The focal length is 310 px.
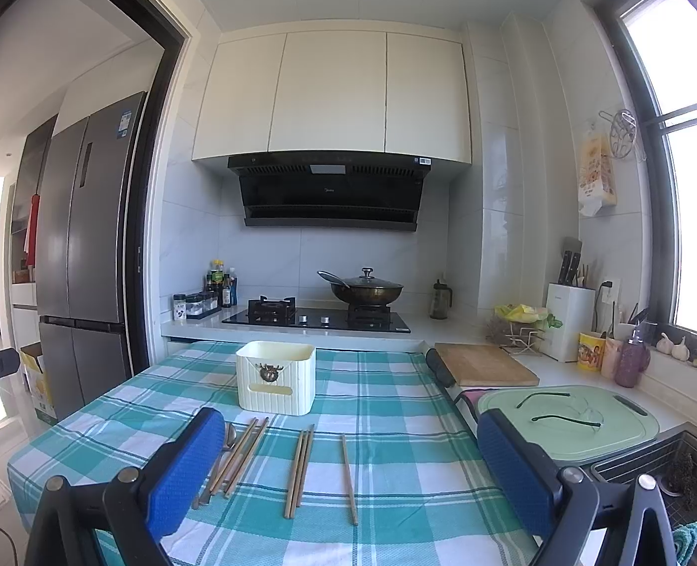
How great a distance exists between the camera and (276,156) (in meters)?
1.231

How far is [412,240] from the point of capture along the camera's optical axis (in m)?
1.610

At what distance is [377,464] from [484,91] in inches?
55.92

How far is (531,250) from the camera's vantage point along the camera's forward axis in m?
1.026

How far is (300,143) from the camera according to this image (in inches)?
47.82

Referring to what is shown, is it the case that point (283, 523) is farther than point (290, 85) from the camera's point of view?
No

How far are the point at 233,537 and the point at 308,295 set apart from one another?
4.643 feet

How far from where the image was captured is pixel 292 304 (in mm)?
1427

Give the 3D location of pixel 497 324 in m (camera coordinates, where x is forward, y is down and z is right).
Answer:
(1.002, 0.139, 0.535)

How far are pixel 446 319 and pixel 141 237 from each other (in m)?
1.427

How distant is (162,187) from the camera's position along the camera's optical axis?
1024mm

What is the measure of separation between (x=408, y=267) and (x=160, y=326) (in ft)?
4.072

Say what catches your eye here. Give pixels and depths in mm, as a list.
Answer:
- cream holder (276, 380): 587 mm
- tabletop (404, 522): 301 mm
- lone chopstick (348, 477): 400 mm

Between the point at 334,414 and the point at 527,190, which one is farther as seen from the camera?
the point at 527,190

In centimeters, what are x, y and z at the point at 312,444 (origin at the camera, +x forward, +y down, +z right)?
(49.1, 28.8, -6.5)

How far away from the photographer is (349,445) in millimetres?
495

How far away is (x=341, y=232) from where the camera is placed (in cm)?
162.0
